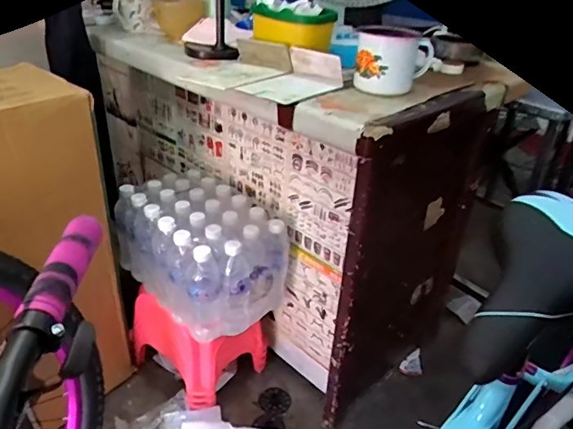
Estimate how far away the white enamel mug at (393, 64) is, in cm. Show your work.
Edges: (355, 60), (433, 60)
True size: about 12.8 cm
Size in pixels = 433 - 355 = 78 px
Focal length: about 480 px
Distance from the camera = focal length * true size / size in pixels = 480 * 12.8 / 78 = 78.8 cm
